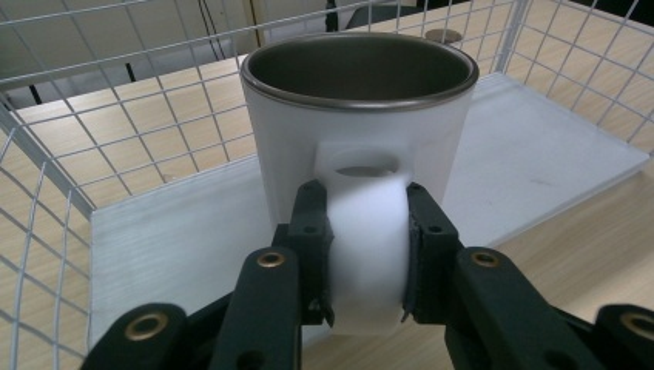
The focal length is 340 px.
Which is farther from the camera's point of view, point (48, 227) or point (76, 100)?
point (76, 100)

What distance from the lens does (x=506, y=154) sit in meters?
0.261

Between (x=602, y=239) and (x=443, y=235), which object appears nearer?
(x=443, y=235)

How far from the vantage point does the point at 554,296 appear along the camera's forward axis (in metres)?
0.198

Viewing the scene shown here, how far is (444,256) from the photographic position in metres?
0.075

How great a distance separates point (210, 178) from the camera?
0.254 metres

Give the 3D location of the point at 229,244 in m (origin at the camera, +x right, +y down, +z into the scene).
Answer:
(-0.062, 0.037, 0.212)

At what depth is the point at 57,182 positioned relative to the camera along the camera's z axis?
212 mm

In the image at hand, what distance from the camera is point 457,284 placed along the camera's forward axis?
2.75 inches

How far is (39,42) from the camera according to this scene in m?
1.712

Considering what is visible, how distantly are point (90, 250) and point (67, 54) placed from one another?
211.3cm

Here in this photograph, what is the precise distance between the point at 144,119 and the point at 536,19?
53.2 cm

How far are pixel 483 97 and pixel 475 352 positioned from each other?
0.300m

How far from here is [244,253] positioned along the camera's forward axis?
0.680ft

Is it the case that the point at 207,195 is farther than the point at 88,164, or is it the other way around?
the point at 88,164

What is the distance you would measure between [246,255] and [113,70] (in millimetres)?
1996

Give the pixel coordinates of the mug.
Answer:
(358, 122)

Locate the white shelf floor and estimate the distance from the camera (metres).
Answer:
[178,247], 0.212 metres

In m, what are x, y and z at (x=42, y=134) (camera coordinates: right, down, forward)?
(-0.280, -0.050, 0.326)
